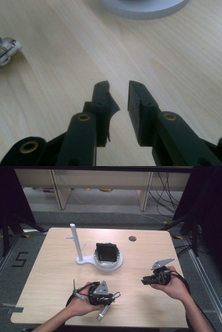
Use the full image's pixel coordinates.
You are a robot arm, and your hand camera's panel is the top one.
d_depth(point (x=63, y=17), point (x=50, y=89))	2.0 inches.
point (x=32, y=29) to point (x=70, y=105) depth separation	2.2 inches.
the silver cylinder at (x=3, y=48) range from camera	7.0 inches.
nearer to lens (point (x=218, y=67) / point (x=88, y=138))	Point (x=88, y=138).
the silver cylinder at (x=3, y=48) to point (x=50, y=89) straight line	3.0 inches.
straight-line distance point (x=88, y=138) to point (x=218, y=67)	7.8 inches.
